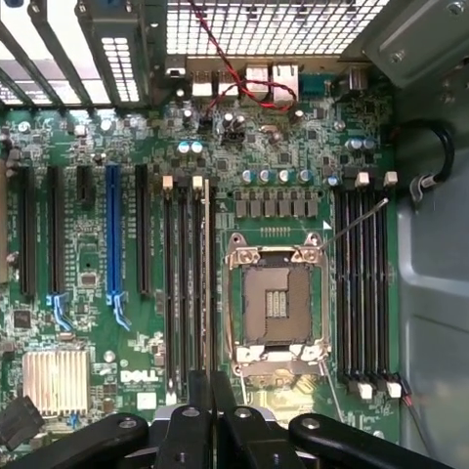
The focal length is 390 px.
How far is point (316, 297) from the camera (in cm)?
27.9
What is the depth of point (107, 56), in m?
0.200
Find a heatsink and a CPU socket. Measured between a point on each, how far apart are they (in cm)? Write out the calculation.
Heatsink: at (57, 380), depth ≈ 26.8 cm
CPU socket: at (277, 304), depth ≈ 27.8 cm
Difference across the image ≈ 16.5 cm
Depth difference = 27.8 - 26.8 = 1.0 cm
Total distance = sqrt(difference across the image^2 + depth difference^2) = sqrt(16.5^2 + 1.0^2) = 16.5 cm
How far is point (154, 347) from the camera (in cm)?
27.6
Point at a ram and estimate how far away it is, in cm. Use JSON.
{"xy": [204, 284], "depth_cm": 27.6}
